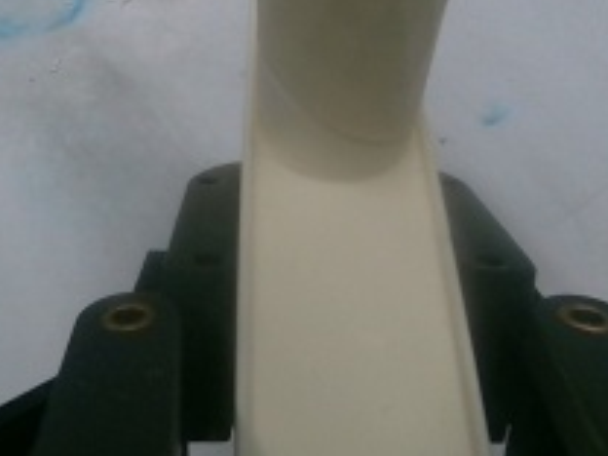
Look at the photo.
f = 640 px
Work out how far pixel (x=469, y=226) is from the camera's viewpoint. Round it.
About 4 in.

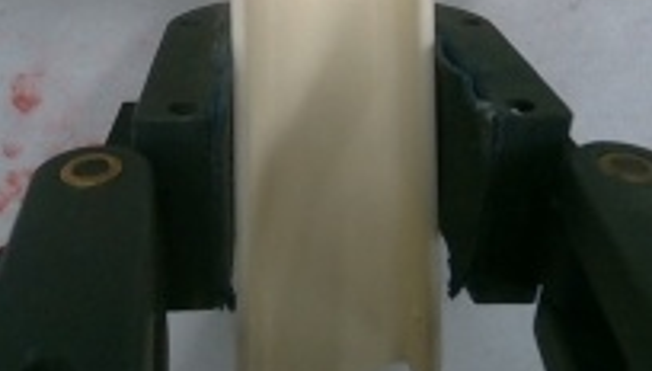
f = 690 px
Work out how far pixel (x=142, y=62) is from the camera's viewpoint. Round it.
About 4 in.

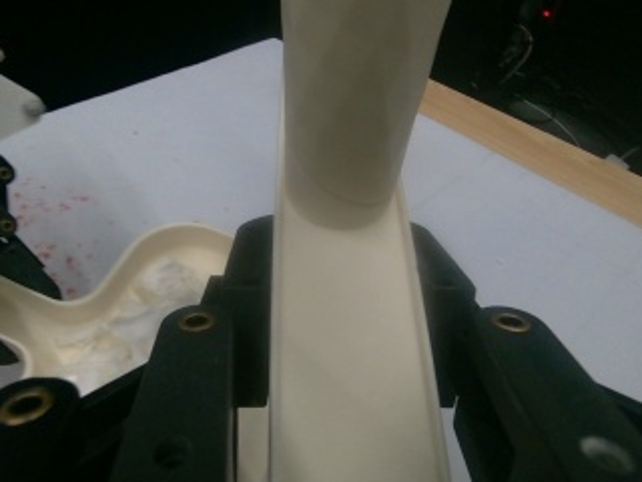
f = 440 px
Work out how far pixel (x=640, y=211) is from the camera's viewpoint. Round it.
About 14 in.

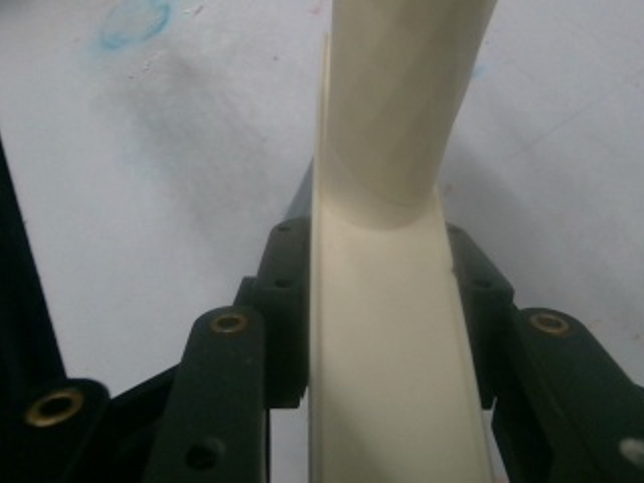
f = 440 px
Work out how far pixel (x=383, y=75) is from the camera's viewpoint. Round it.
About 3 in.

